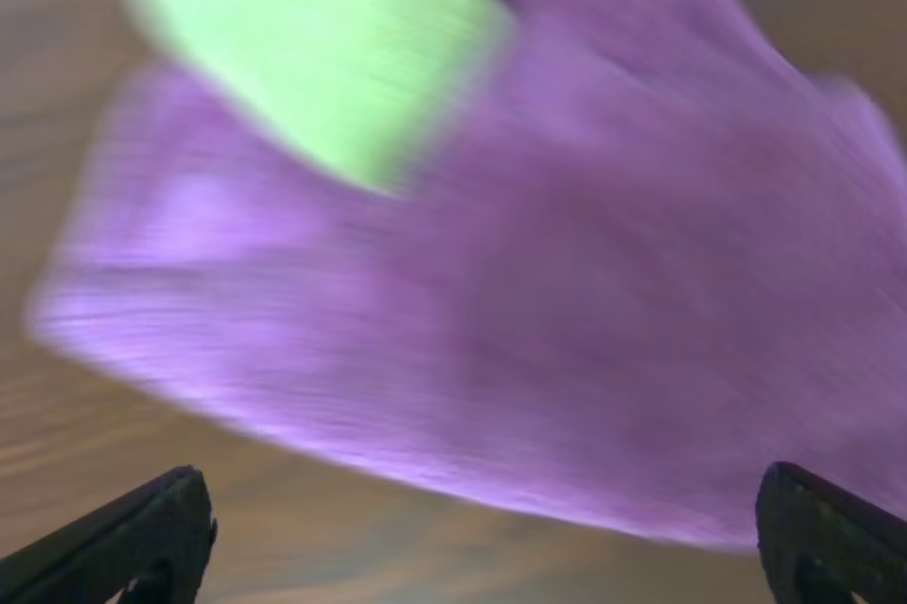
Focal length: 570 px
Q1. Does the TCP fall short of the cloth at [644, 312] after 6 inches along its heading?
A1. no

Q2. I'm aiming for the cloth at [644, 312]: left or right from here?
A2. right

